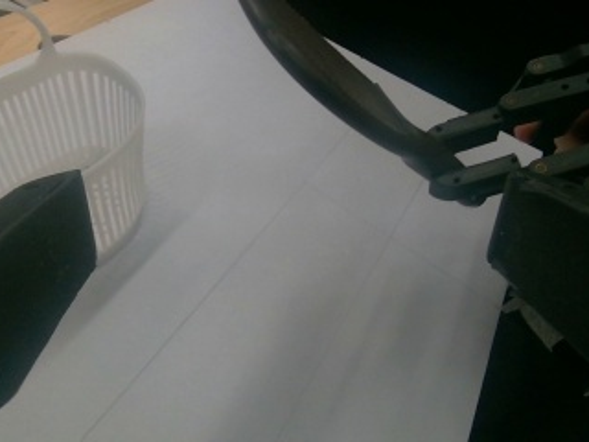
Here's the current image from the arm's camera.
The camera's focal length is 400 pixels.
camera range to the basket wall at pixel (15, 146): 26.0 cm.
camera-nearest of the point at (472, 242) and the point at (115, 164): The point at (115, 164).
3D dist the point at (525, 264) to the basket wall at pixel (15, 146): 30.2 cm.
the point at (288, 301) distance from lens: 30.0 cm.
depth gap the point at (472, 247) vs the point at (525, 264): 30.1 cm.
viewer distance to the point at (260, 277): 30.5 cm.
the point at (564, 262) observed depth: 7.3 cm.
